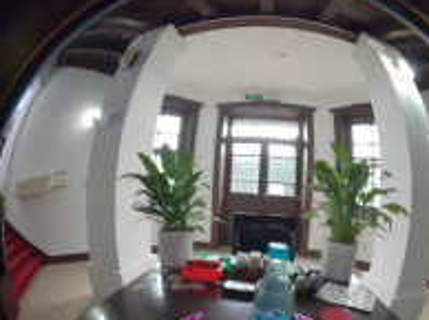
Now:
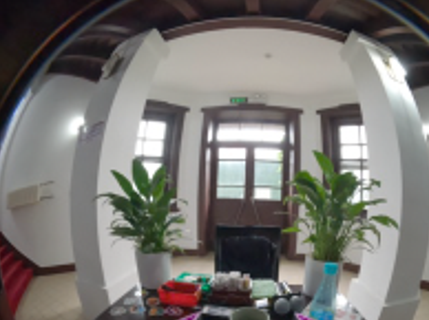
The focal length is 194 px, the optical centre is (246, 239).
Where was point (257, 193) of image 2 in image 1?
[271, 188]
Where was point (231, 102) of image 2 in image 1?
[245, 99]
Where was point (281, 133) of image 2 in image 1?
[295, 131]
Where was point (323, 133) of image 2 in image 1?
[337, 131]
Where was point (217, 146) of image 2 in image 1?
[232, 142]
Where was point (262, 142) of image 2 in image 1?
[276, 139]
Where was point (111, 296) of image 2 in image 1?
[125, 280]
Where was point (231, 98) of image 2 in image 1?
[245, 94]
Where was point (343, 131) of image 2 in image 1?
[356, 130]
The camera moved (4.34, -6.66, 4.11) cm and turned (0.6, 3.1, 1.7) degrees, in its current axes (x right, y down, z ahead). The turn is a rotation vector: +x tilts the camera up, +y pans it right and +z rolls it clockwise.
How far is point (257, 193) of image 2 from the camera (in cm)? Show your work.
Match in image 1: (271, 188)
Lens distortion: small
Without the rotation = (271, 188) rotated by (-0.6, -3.1, -1.7) degrees = (259, 190)
Shift in y = 190 - 193 = -3 px, too small to triangulate
Estimated depth ~ 385.2 cm
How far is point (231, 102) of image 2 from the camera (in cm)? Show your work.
Match in image 1: (245, 99)
Lens distortion: too large to triangulate
Estimated depth ~ 311.0 cm
